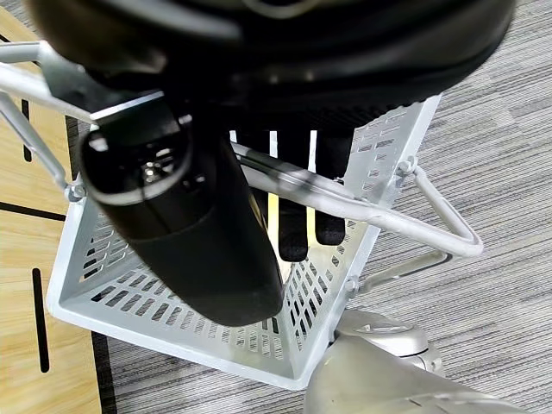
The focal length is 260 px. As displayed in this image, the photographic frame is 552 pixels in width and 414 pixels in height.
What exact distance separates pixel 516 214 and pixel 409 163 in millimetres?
620

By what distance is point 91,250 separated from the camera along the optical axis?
0.858ft

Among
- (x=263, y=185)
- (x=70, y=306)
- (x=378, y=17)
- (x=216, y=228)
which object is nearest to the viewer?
(x=378, y=17)

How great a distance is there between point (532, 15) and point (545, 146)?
422 mm

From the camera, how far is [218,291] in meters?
0.084

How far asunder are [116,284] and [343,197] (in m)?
0.291

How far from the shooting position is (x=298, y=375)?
0.843 feet

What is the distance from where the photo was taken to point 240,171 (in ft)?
0.248

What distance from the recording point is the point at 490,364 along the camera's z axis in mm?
556

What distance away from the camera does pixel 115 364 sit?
0.664 metres

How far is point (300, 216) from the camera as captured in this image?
0.122m

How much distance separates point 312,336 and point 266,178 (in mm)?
221

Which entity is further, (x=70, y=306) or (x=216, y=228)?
(x=70, y=306)

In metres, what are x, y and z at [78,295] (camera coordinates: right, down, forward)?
(-0.198, 0.080, 0.261)

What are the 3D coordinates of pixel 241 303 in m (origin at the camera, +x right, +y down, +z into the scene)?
(-0.012, 0.030, 0.090)

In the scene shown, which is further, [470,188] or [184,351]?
[470,188]

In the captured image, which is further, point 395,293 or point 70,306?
point 395,293

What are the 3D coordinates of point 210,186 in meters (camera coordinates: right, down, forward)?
(-0.016, -0.007, 0.064)

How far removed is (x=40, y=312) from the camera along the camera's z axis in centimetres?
52.8

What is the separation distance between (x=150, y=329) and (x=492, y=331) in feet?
2.269

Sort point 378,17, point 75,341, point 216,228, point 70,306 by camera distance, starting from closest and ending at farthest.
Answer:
point 378,17 < point 216,228 < point 70,306 < point 75,341

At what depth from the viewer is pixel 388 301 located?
0.611 m

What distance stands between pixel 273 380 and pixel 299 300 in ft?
0.315
